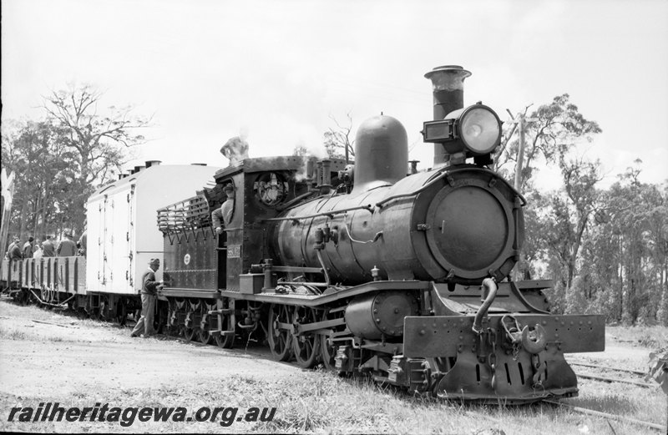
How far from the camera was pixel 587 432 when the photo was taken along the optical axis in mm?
6082

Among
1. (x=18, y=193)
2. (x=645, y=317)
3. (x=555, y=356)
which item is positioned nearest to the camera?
(x=555, y=356)

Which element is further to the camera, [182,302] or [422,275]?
[182,302]

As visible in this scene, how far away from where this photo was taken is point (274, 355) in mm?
11055

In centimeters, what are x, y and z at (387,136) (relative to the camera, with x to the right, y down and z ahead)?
(71, -108, 949)

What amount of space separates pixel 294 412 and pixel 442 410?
1432mm

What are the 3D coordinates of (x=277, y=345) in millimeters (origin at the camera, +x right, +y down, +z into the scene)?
(-886, 2008, 11148)

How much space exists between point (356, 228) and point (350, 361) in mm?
1641

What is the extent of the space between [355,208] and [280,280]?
2439mm

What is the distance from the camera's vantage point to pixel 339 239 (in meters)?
9.28

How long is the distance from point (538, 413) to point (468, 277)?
66.8 inches

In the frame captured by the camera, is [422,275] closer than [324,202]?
Yes

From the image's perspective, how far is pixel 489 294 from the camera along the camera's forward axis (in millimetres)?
7051

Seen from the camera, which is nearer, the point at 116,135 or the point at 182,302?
the point at 182,302

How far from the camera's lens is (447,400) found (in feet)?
23.1

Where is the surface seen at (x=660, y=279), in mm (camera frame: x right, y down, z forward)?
(10444, 1979, 22719)

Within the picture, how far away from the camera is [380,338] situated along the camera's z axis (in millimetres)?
7836

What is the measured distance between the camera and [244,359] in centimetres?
1077

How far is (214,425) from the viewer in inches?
241

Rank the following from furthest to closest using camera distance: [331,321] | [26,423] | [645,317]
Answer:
[645,317]
[331,321]
[26,423]

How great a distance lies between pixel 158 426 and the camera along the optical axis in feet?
19.9

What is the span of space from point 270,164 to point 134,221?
529cm

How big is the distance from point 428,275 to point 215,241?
5.58 m
